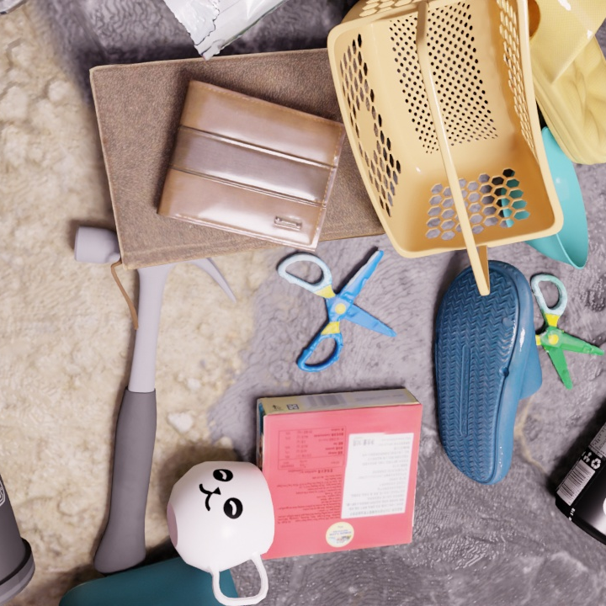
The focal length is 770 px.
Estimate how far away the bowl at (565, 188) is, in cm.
65.5
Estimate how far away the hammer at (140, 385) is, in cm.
63.9
